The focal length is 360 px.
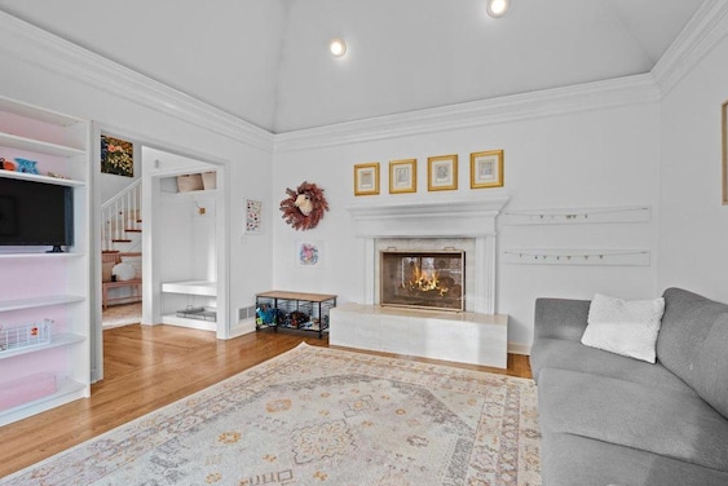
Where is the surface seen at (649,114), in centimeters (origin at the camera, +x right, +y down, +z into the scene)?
(252, -113, 320)

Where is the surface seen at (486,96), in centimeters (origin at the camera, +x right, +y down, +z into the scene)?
(125, -149, 369)

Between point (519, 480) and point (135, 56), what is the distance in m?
3.92

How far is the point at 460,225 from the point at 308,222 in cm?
188

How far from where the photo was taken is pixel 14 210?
7.64ft

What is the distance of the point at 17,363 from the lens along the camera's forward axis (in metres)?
2.48

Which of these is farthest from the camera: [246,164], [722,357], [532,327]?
[246,164]

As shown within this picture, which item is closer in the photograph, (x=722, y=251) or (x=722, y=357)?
(x=722, y=357)

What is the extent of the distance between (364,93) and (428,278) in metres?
2.19

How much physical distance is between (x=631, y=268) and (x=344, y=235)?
2.94 m

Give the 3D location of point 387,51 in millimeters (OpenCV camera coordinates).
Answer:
(226, -1883, 3548)

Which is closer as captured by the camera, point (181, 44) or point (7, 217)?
point (7, 217)

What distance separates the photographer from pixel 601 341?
2.27 m

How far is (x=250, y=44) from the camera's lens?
11.6 ft

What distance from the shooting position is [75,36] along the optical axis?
2.60 m

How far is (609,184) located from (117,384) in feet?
14.9

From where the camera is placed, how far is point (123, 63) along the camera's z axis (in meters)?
2.95

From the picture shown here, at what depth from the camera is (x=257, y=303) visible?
15.0ft

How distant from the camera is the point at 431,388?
2.73 meters

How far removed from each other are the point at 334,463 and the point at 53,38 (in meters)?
3.30

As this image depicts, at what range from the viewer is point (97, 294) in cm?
283

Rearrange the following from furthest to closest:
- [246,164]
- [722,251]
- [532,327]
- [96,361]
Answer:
1. [246,164]
2. [532,327]
3. [96,361]
4. [722,251]

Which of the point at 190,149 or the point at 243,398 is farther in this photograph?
the point at 190,149
